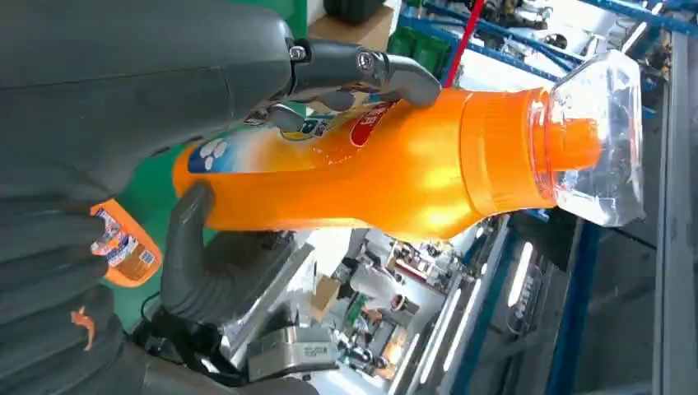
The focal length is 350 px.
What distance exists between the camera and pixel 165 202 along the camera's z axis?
59.5 cm

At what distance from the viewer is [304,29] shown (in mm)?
748

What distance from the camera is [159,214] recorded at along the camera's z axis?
0.594 metres

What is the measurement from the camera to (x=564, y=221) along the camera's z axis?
3.017 m

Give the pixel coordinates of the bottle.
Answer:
(395, 173)
